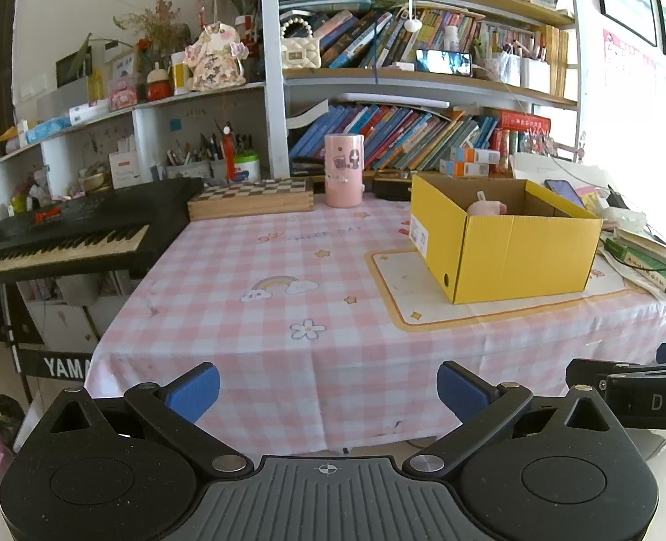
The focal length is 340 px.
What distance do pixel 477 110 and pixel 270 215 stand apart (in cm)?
75.0

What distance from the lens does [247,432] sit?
0.402m

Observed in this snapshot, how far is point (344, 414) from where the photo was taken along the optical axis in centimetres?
39.9

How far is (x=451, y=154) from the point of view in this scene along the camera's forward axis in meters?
0.920

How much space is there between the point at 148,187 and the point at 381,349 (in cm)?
80.1

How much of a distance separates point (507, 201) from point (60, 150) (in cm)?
135.1

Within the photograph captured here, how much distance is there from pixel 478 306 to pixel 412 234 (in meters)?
0.203

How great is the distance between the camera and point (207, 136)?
102.5cm

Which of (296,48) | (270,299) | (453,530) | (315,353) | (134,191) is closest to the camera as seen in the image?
(453,530)

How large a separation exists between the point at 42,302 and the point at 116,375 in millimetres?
1128

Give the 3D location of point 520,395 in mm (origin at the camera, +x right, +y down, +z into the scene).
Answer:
(54, 35, 81)

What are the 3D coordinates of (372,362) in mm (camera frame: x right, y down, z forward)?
(43, 100, 358)

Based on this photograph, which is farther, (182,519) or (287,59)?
(287,59)

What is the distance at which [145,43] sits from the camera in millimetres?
782

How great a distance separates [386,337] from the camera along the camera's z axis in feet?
1.185

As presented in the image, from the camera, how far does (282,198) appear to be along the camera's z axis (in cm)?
72.7

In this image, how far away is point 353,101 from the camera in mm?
862

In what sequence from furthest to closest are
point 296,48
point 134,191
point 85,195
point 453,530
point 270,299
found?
point 85,195 > point 134,191 > point 296,48 > point 270,299 > point 453,530

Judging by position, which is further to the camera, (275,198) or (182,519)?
(275,198)

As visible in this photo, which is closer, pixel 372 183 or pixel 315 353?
pixel 315 353

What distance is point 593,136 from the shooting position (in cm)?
83.6

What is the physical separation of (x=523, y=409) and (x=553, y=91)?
1.172m

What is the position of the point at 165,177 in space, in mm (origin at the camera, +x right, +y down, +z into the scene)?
(-533, -303, 957)
